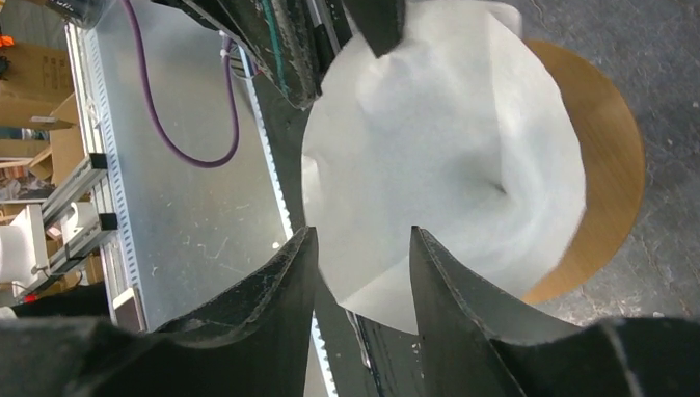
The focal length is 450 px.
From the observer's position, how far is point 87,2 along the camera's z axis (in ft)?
2.65

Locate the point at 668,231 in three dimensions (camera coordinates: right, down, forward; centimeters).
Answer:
(20.4, 2.1, 27.6)

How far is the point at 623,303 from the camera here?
0.29m

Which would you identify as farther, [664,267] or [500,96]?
[664,267]

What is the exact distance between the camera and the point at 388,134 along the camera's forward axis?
171 millimetres

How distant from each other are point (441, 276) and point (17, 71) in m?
3.19

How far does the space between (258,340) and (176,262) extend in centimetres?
61.9

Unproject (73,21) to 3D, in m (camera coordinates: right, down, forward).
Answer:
(-0.498, -0.321, 0.814)

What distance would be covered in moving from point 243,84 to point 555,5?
358 mm

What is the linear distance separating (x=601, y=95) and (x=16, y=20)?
495.8 cm

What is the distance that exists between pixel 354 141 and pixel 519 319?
0.362 feet

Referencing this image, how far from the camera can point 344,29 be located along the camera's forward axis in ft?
1.46

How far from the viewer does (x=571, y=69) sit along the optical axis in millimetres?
179

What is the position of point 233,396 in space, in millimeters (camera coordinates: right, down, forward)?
(-15, 26, 60)

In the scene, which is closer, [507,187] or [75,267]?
[507,187]

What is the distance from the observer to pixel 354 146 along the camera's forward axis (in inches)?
6.82

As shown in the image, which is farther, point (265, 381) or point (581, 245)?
point (581, 245)

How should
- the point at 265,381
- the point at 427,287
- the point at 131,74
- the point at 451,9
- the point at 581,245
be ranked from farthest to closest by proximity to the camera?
the point at 131,74, the point at 581,245, the point at 451,9, the point at 427,287, the point at 265,381

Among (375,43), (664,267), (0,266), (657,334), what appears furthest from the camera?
(0,266)

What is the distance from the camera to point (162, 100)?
2.180ft

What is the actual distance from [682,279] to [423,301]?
0.820 ft

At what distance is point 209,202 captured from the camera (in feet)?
1.94

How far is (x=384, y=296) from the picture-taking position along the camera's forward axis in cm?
15.7
